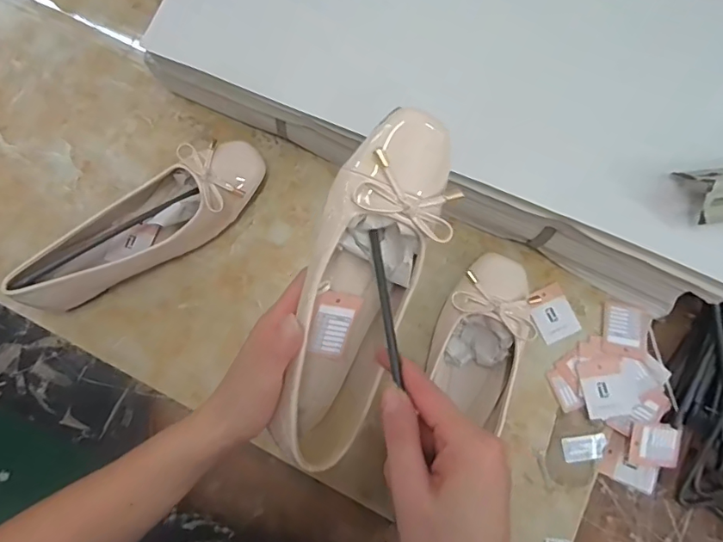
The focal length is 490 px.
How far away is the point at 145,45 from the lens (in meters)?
0.42

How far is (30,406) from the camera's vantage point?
454mm

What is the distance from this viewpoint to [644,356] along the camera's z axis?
468 mm

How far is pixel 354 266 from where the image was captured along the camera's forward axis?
348 mm

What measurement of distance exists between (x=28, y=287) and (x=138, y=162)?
16.3 centimetres

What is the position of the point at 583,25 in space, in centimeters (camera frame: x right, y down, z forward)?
(20.5, -22.9, 45.5)

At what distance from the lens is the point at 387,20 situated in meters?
0.45

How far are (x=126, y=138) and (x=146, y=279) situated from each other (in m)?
0.15

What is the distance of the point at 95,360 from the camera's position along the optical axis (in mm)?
464

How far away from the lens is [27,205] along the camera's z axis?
479mm

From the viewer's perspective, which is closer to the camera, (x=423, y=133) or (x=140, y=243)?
(x=423, y=133)

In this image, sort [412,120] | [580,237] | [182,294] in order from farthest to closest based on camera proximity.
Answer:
[182,294]
[580,237]
[412,120]

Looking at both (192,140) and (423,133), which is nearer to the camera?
(423,133)

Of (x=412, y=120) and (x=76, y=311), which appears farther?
(x=76, y=311)

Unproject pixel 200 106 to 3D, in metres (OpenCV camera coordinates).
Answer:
(-0.173, -0.177, 0.506)

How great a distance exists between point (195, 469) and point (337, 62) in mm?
371

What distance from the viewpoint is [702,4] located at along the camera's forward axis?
0.42m

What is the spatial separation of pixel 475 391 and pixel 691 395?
0.19 meters

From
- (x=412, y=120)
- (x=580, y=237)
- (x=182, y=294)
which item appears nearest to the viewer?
(x=412, y=120)

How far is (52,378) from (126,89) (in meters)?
0.30

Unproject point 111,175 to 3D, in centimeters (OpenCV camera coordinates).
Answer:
(-26.0, -10.0, 48.8)

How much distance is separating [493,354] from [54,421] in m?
0.41

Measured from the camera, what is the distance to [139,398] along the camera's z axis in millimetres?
461
